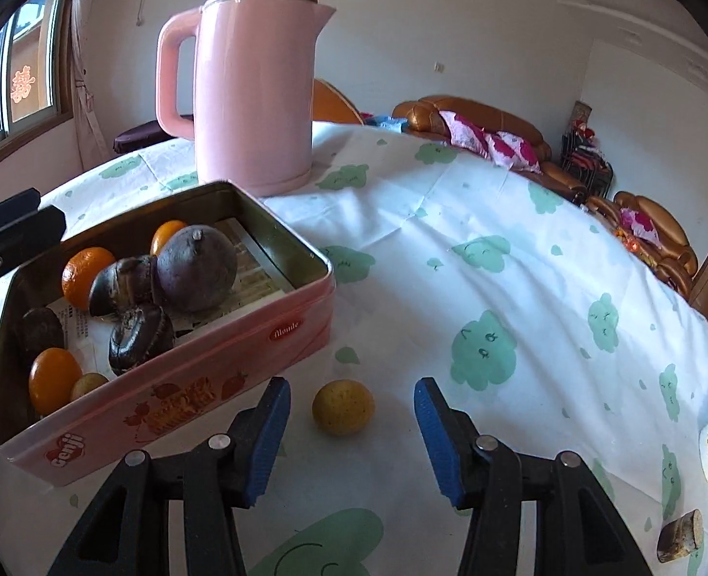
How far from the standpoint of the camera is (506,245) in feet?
0.865

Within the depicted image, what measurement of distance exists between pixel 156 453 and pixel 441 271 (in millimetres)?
223

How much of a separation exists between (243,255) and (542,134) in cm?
417.9

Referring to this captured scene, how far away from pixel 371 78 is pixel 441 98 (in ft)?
2.116

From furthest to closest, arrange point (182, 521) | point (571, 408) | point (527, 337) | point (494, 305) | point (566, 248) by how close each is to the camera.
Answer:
point (566, 248) > point (494, 305) > point (527, 337) > point (571, 408) > point (182, 521)

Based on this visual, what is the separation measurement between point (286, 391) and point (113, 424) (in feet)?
0.259

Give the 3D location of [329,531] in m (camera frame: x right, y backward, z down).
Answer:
(-0.010, -0.090, 0.097)

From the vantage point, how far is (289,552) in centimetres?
8.1

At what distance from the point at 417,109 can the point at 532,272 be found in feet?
7.738

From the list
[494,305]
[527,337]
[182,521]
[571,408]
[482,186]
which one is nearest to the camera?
[182,521]

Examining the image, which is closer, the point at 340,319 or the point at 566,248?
the point at 340,319

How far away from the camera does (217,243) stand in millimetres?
150

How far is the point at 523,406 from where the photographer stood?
0.466ft

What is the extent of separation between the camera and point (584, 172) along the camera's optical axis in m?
2.589

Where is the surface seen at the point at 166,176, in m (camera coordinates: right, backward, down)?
(-0.244, -0.315, -0.150)

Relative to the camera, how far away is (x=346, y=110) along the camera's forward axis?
1.098 metres

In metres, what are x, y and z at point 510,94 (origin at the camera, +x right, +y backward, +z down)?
(1.722, -2.446, -2.169)

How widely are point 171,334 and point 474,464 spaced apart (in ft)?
0.458

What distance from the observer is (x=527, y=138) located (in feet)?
8.245

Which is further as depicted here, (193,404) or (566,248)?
(566,248)

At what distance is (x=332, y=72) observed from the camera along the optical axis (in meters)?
1.929

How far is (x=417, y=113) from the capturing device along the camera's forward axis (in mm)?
2071
